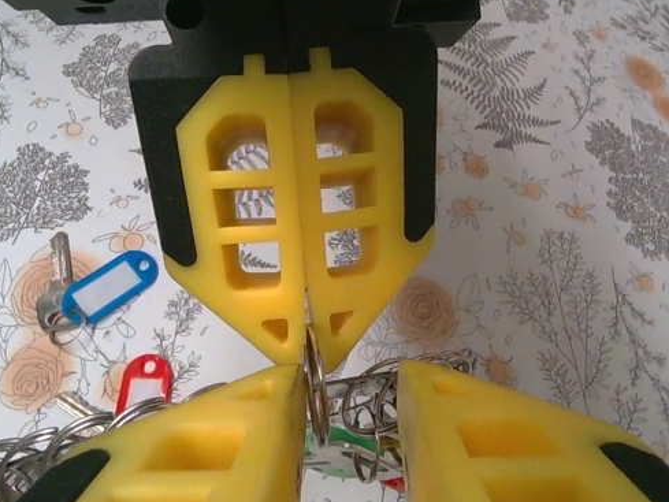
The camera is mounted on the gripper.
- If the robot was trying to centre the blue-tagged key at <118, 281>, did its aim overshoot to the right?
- yes
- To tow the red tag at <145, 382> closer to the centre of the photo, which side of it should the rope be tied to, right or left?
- right
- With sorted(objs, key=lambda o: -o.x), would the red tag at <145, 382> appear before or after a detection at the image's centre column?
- after
